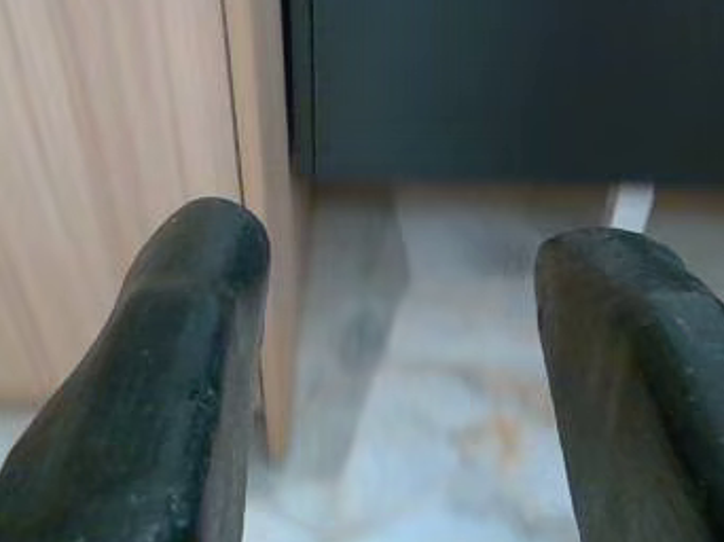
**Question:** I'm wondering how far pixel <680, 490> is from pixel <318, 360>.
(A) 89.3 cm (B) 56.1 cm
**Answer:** (A)

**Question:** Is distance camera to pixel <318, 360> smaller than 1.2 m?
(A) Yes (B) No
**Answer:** (A)

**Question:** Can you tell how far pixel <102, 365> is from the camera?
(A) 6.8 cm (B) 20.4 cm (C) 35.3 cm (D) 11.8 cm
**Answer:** (A)

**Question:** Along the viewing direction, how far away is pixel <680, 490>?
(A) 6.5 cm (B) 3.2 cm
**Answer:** (A)

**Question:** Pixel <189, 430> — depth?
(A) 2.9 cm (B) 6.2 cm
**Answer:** (B)

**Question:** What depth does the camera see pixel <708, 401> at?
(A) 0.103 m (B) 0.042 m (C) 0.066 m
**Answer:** (C)

